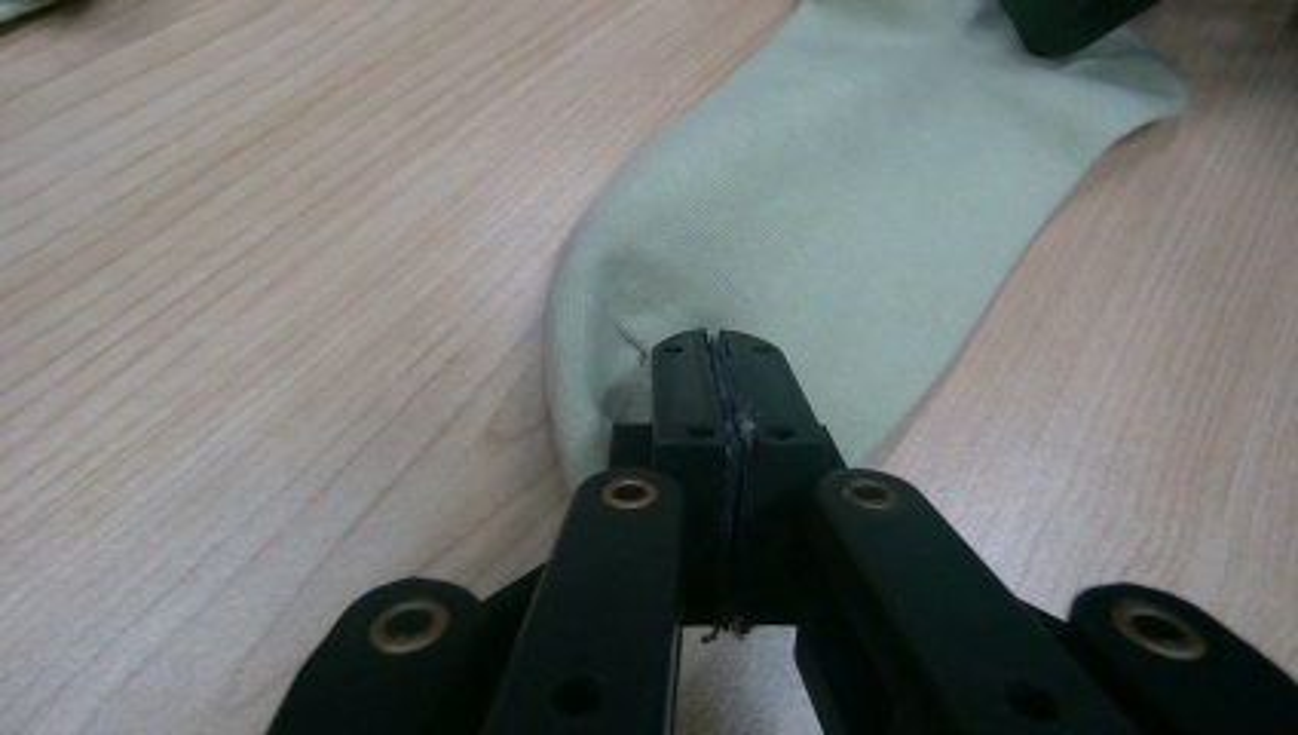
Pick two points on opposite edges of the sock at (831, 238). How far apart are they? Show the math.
Real size ≈ 7.3 cm
Opposite edges: (688, 111), (956, 350)
Size in pixels = √((956 - 688)² + (350 - 111)²) = 359 px
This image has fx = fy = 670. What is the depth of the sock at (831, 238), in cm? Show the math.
Distance = focal length · real size / size in pixels = 670 · 7.3 / 359 = 13.6 cm
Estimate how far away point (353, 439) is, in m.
0.11
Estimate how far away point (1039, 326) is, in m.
0.13
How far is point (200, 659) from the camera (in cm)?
9.1
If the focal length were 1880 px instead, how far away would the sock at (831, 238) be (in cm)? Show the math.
Distance = focal length · real size / size in pixels = 1880 · 7.3 / 359 = 38.2 cm
